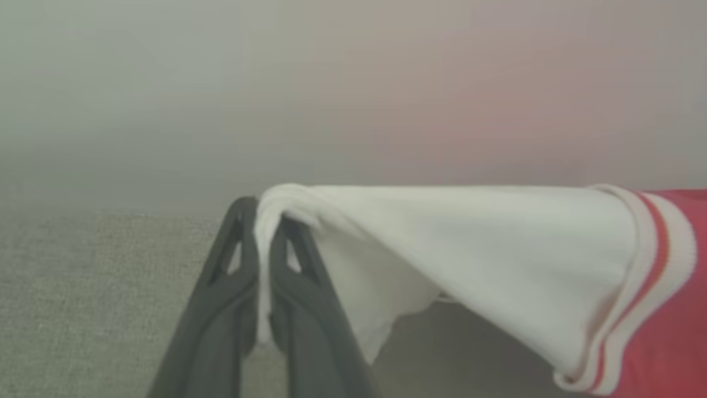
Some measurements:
> the spot at pixel (80, 271) or the spot at pixel (649, 115) nearer to camera
Tell me briefly.
The spot at pixel (80, 271) is nearer.
> How far do you reckon the spot at pixel (80, 271) is from the spot at pixel (264, 88)? No need to be exact. Tell me briefly.
About 17 centimetres, straight-line.
> From this vantage point, how far off is the spot at pixel (608, 26)? No need to be exact. Tell me briefly.
The depth is 31 centimetres.
> Is the spot at pixel (286, 9) more than 18 centimetres from where the picture was taken?
yes
